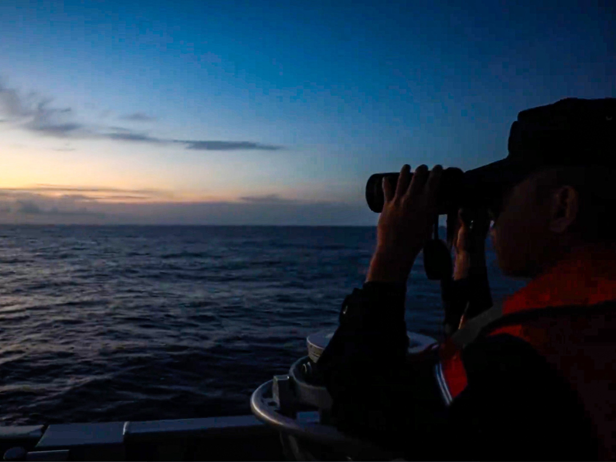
* **longest side of the binoculars:** 17.9 centimeters.
* **the binoculars depth estimate:** 98.9 centimeters.
* **measured depth of the dark cap brim:** 94.6 centimeters.
